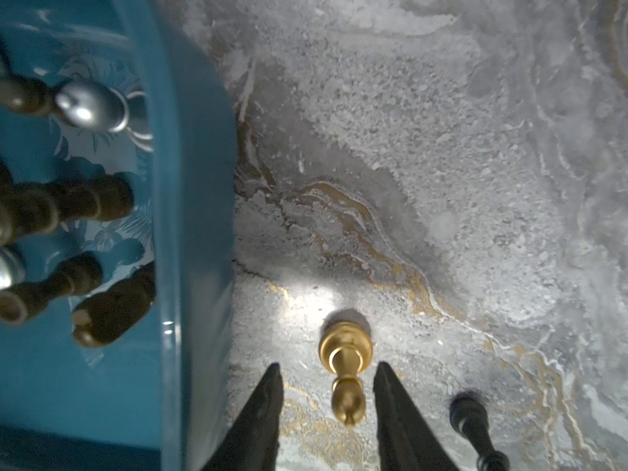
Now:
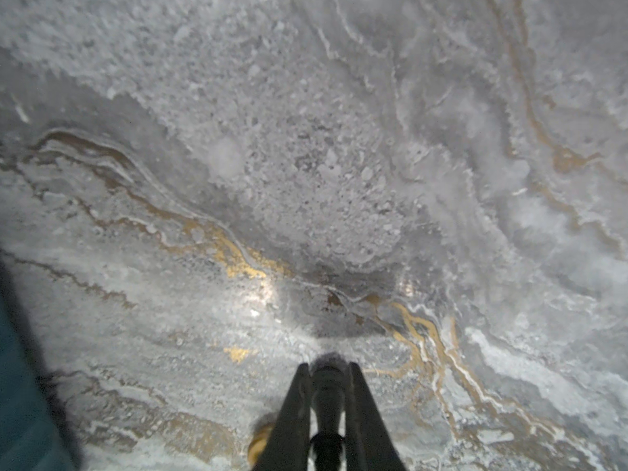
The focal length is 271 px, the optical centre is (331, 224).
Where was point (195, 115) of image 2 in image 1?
[432, 192]
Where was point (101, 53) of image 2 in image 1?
[379, 138]
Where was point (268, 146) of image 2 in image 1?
[478, 223]
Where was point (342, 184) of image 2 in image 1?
[523, 260]
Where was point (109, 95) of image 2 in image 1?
[374, 166]
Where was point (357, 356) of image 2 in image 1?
[491, 394]
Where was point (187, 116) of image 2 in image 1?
[426, 192]
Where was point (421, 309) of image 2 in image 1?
[553, 363]
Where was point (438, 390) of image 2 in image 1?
[547, 432]
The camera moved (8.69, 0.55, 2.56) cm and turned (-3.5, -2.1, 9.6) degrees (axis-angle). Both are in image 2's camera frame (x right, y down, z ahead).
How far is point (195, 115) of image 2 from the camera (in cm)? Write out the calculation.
In image 1: (432, 192)
Lens distortion: small, but non-square pixels can throw off triangulation
Depth by eye ~ 8.6 cm
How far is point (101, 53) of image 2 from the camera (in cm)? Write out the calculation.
In image 1: (379, 138)
Lens distortion: small, but non-square pixels can throw off triangulation
Depth by eye ~ 8.2 cm
